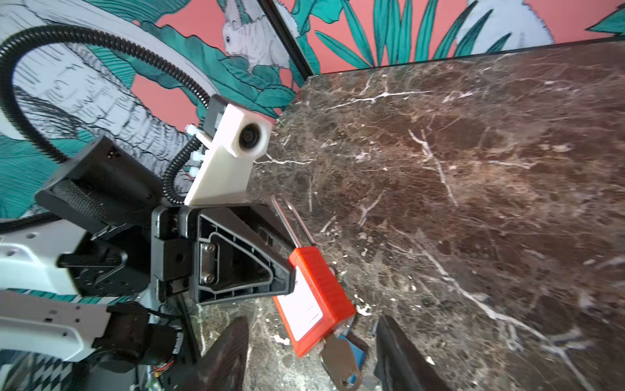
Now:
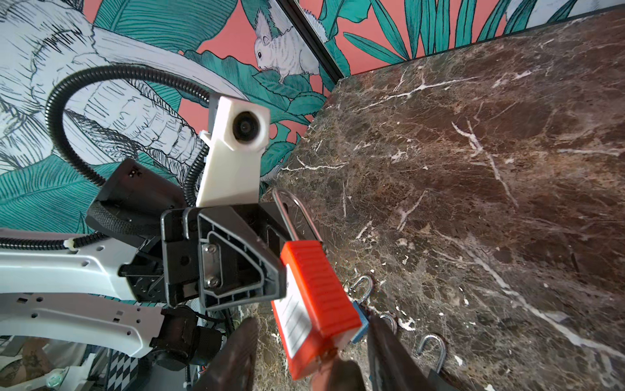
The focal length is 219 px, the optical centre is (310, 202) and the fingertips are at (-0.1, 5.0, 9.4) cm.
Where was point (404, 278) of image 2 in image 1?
[363, 268]
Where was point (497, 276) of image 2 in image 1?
[439, 265]
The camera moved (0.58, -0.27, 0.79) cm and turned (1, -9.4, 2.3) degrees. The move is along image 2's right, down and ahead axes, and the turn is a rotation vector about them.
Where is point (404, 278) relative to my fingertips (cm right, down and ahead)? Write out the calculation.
Same point in image 1: (363, 268)
Lens distortion: small
Without the rotation = (363, 268) rotated by (-1, 9.4, -2.3) degrees = (406, 273)
Disparity in y = 273 - 278 = -5 px, too small to triangulate
Depth by eye ≈ 29.2 cm
Right of the camera ≈ 12.6 cm
Down from the camera ≈ 9.4 cm
Offset = (right, down, depth) - fingertips = (12.6, 9.4, 29.2) - (-0.1, 5.0, 9.4) = (12.7, 4.4, 19.8) cm
Between the fingers? no
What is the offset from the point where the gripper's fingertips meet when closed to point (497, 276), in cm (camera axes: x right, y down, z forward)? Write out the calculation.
Same point in image 1: (439, 265)
Lens distortion: small
Without the rotation = (439, 265) rotated by (-1, 9.4, -2.3) degrees = (497, 271)
Disparity in y = 271 - 276 = -5 px, too small to triangulate
Depth by eye ≈ 23.0 cm
Right of the camera ≈ 19.7 cm
Down from the camera ≈ 7.3 cm
Offset = (right, down, depth) - fingertips = (19.7, 7.3, 23.0) - (-0.1, 5.0, 9.4) = (19.8, 2.3, 13.6) cm
Between the fingers? no
